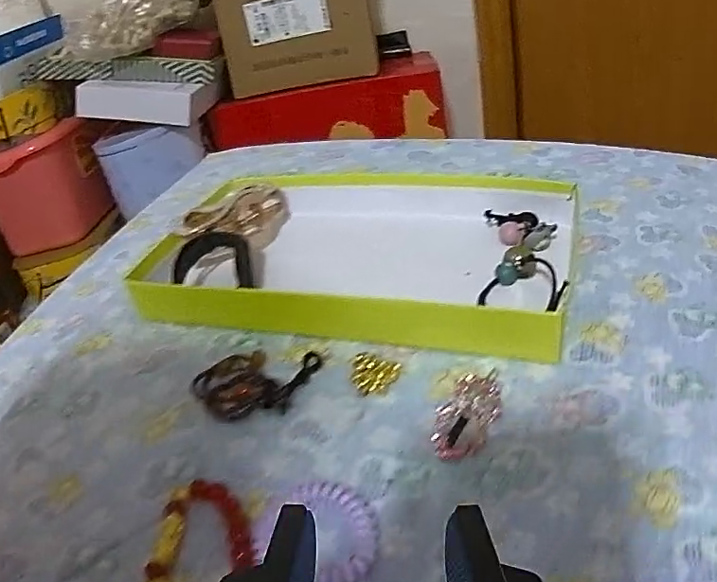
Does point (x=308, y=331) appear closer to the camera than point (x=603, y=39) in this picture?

yes

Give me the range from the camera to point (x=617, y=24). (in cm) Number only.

93.5

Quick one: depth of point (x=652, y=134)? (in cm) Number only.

105.4

